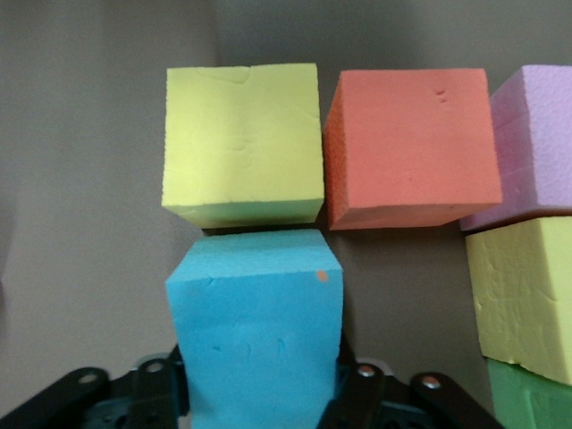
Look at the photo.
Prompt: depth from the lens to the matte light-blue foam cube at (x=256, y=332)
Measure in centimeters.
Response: about 11.6 cm

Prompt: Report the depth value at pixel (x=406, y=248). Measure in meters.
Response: about 0.190 m

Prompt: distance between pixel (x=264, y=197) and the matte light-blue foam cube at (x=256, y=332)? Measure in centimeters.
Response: about 4.9 cm

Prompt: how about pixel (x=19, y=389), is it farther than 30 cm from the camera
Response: nope

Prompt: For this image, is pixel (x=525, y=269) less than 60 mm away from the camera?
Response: nope

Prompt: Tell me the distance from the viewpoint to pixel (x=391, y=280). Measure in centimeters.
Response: about 18.7 cm

